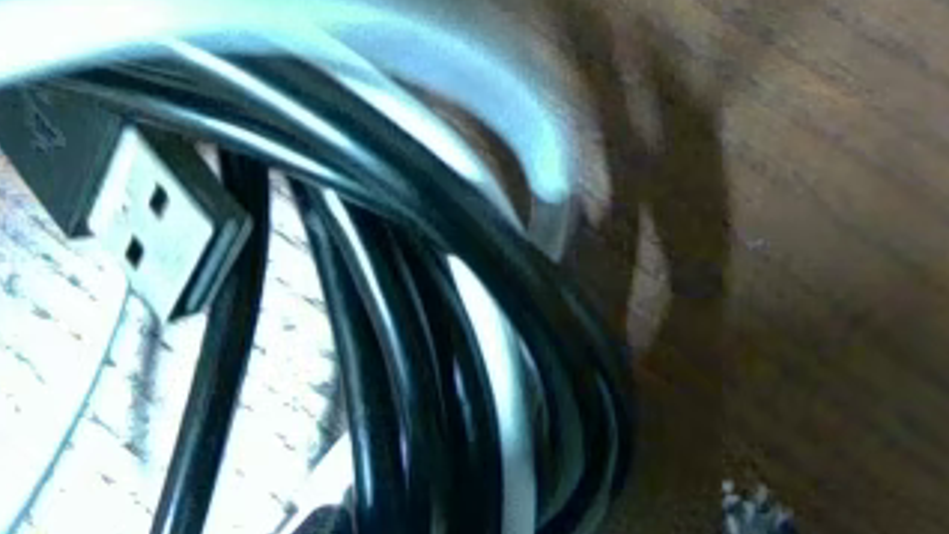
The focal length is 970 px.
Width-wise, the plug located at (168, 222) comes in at 16 millimetres.
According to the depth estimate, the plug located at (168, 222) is 91 millimetres from the camera.
